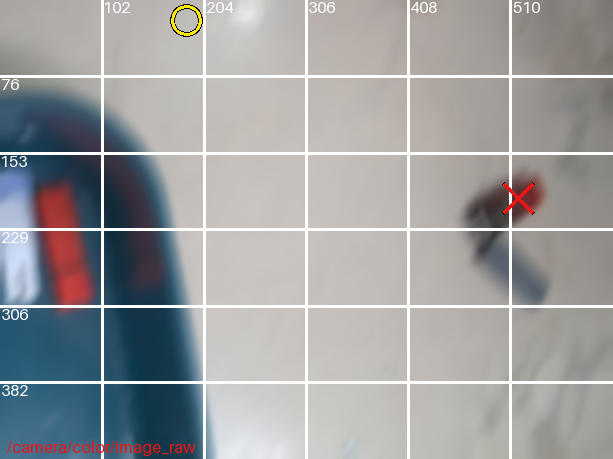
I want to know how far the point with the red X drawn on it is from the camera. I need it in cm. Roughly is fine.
40 centimetres

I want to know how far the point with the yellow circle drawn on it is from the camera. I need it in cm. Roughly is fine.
29 centimetres

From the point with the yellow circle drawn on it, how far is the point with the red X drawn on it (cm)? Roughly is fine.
23 centimetres

